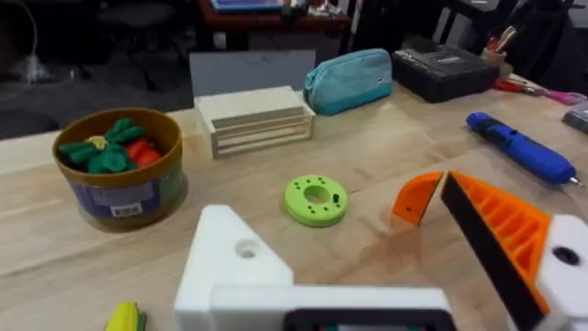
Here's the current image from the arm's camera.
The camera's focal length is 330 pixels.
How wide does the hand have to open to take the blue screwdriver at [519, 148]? 0.048 metres
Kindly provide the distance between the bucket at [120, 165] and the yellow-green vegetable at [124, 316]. 0.158 metres
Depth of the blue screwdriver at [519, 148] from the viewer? 0.594 metres
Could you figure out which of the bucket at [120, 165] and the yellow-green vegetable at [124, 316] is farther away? The bucket
